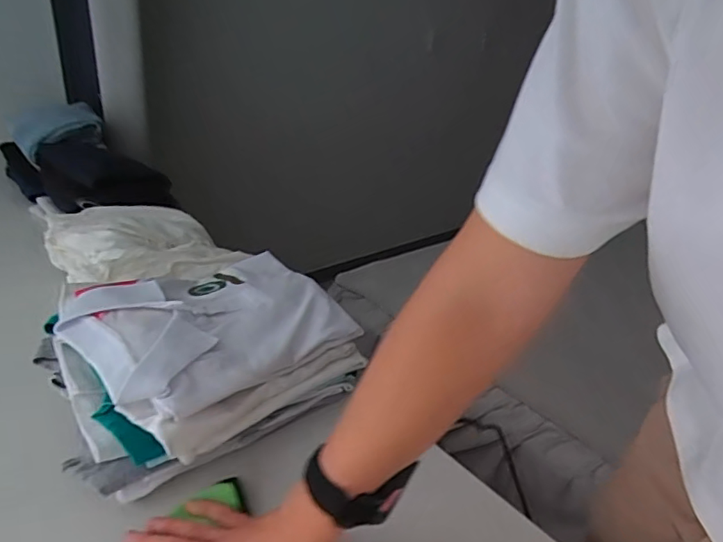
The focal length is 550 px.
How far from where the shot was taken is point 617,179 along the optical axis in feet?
0.93

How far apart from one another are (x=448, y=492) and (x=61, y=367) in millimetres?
459

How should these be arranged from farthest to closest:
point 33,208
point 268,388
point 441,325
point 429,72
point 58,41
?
point 58,41 > point 33,208 > point 429,72 > point 268,388 > point 441,325

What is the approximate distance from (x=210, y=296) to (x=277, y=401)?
16.7cm

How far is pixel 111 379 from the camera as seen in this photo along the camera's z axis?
0.53 meters

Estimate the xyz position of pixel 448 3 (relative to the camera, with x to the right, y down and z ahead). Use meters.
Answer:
(0.097, -0.296, 0.608)

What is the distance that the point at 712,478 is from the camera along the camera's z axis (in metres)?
0.47

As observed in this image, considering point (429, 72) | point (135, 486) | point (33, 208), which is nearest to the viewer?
point (135, 486)

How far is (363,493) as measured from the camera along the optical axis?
420 mm

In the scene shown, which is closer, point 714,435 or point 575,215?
point 575,215

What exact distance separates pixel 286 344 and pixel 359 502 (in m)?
0.25

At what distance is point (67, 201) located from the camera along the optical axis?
36.25 inches

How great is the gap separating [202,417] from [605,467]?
2.328 feet

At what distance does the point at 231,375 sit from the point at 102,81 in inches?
41.26

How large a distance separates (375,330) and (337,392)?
1.773ft

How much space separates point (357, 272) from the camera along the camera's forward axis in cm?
143.0

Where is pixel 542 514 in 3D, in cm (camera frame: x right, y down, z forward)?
(30.7, 41.3, 93.1)

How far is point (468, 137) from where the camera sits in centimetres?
89.7

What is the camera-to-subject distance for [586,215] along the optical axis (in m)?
0.29

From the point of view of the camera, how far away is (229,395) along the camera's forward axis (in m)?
0.55

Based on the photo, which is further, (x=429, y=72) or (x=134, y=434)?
(x=429, y=72)

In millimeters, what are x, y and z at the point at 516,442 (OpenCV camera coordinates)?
(279, 309, 986)

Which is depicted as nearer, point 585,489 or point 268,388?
point 268,388
